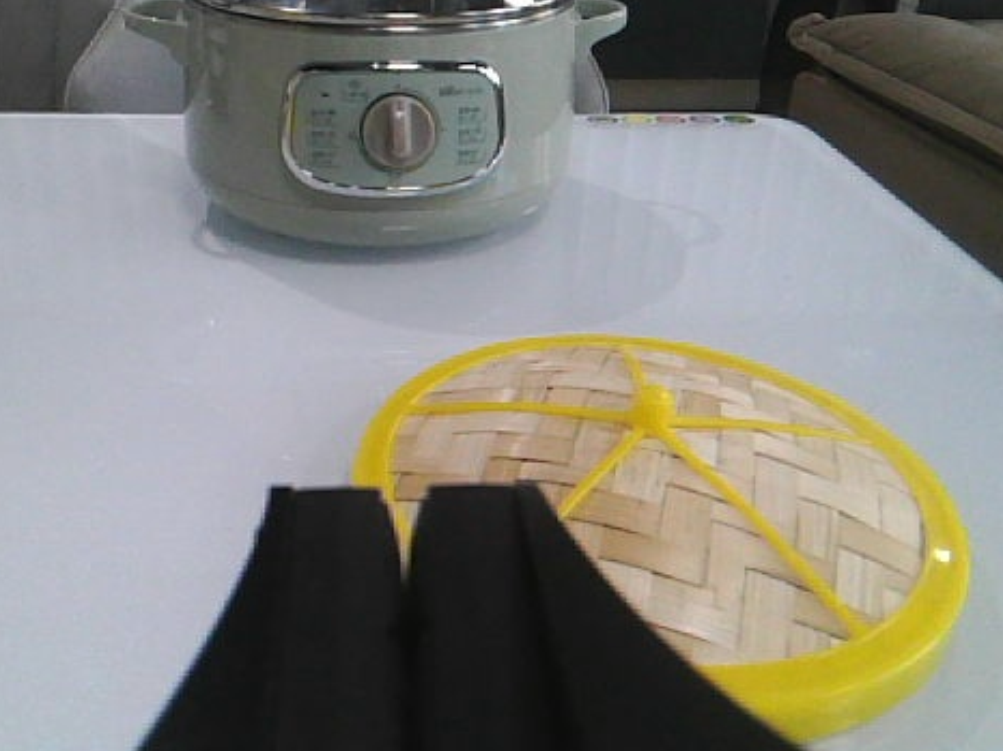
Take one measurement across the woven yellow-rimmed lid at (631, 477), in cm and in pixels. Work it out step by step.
True size ~ 21.8 cm
Edges: (420, 374), (949, 633)
Size in pixels = sqrt((949 - 420)**2 + (633 - 374)**2) = 589 px
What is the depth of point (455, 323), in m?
0.552
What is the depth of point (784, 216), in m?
0.696
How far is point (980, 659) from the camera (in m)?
0.349
